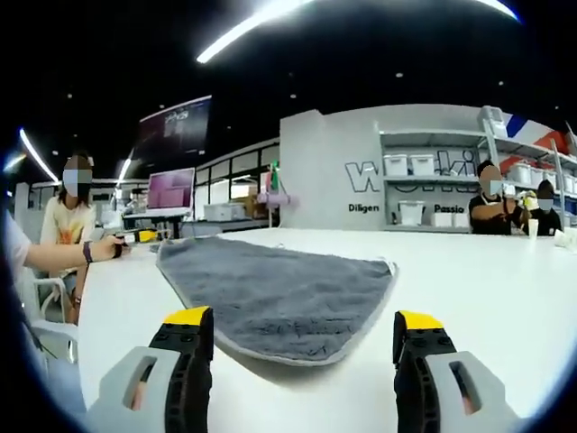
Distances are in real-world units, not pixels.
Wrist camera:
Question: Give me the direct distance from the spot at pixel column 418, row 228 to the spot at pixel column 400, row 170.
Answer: I'd say 2.3 feet.

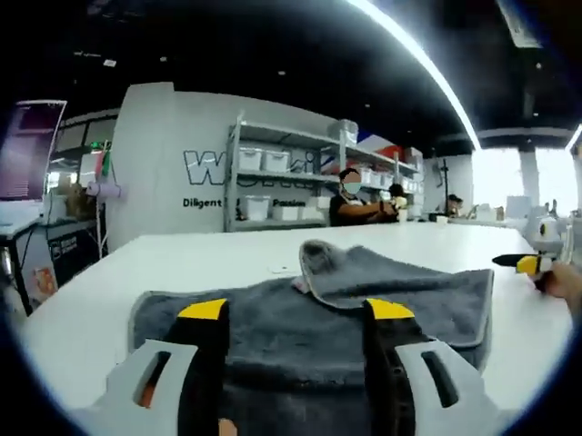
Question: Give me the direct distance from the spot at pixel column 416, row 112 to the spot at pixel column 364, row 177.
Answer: I'd say 6.2 feet.

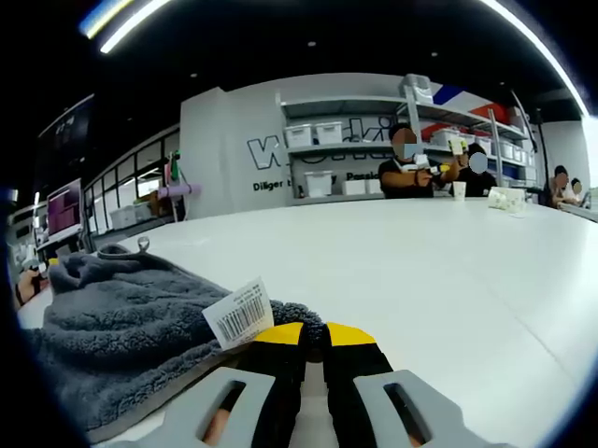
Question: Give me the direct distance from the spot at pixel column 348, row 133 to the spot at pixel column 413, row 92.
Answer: I'd say 3.6 feet.

